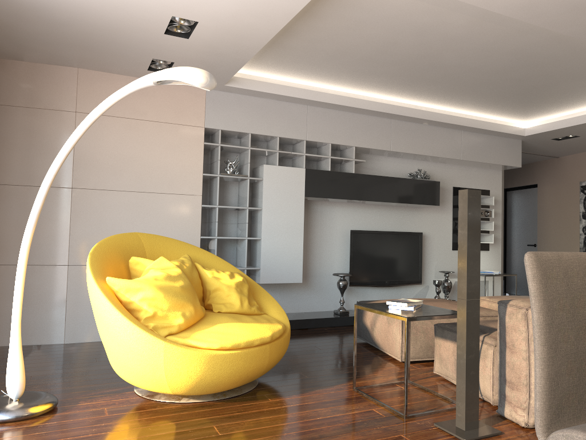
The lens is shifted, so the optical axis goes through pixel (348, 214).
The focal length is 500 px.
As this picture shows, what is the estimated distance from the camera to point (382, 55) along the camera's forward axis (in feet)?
15.2

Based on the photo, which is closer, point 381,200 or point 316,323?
point 316,323

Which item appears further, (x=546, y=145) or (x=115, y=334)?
(x=546, y=145)

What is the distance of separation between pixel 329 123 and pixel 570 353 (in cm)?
463

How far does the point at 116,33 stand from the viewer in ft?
12.5

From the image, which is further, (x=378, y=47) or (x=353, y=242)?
(x=353, y=242)

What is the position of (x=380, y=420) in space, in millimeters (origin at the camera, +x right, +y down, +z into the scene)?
(174, 1129, 2763)

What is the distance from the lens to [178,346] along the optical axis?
2708mm

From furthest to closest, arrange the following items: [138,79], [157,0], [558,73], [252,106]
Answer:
[252,106], [558,73], [157,0], [138,79]

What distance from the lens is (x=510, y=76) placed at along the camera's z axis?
16.8 feet

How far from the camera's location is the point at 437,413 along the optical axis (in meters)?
2.90

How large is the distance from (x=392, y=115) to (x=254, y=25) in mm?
2769

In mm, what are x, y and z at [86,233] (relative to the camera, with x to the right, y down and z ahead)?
(-2392, 169, 4601)

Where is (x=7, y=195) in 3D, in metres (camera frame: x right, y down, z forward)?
(-2.97, -0.17, 4.39)

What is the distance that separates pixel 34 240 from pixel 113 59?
174 cm

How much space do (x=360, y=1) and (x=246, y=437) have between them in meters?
2.91

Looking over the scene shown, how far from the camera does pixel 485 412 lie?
116 inches

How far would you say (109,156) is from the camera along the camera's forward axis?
186 inches

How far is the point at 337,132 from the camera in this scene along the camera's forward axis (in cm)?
589

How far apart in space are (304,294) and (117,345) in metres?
3.41

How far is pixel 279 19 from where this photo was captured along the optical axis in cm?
349

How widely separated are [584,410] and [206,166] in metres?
4.69

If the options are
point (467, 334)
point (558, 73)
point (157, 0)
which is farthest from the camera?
point (558, 73)
